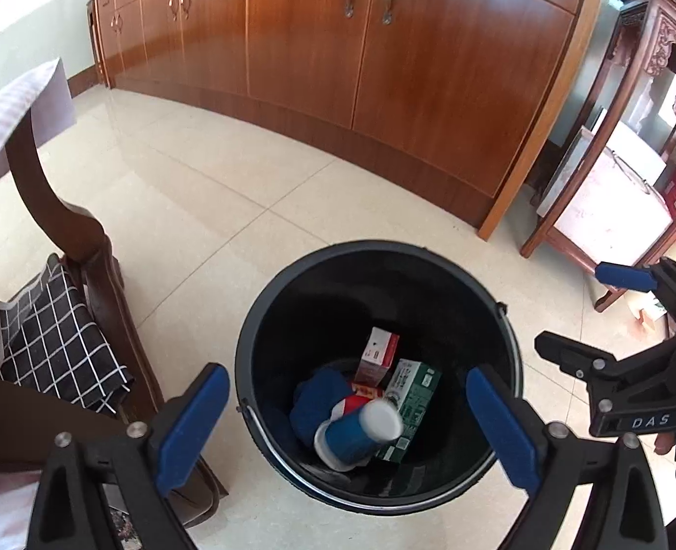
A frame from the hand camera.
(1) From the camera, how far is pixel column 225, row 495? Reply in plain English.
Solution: The camera sees pixel column 225, row 495 at a depth of 31.6 cm.
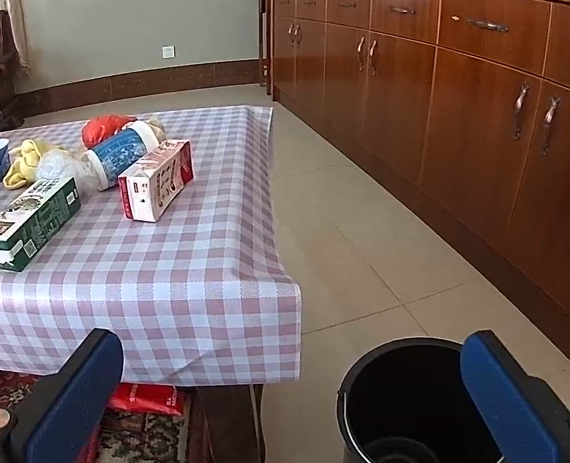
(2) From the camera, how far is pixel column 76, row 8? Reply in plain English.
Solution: The camera sees pixel column 76, row 8 at a depth of 221.4 cm.
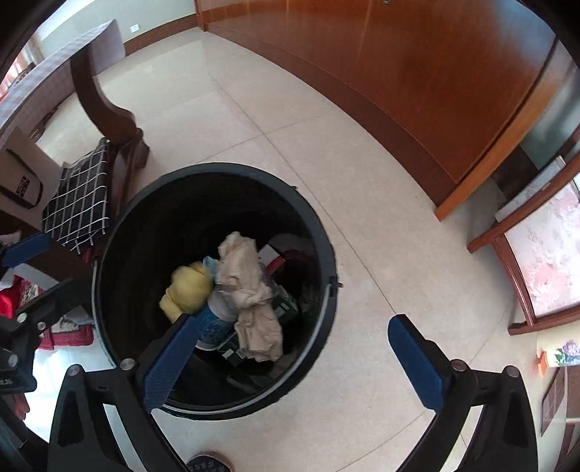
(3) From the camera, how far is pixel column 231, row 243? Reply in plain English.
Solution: The camera sees pixel column 231, row 243 at a depth of 25.3 cm.
